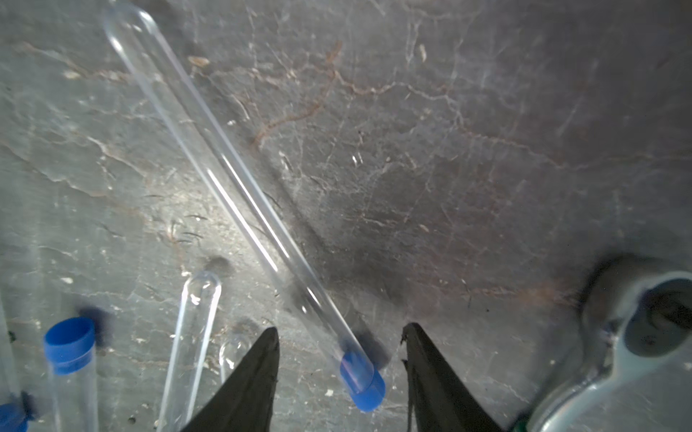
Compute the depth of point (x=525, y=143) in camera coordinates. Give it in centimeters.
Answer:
About 8.4 cm
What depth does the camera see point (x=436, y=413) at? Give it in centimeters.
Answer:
About 6.0 cm
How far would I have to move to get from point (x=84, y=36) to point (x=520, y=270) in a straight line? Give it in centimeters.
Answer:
About 17.9 cm
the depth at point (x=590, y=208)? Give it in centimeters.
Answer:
About 8.9 cm
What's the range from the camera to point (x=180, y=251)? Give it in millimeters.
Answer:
About 104 mm
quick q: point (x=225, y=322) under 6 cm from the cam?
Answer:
No
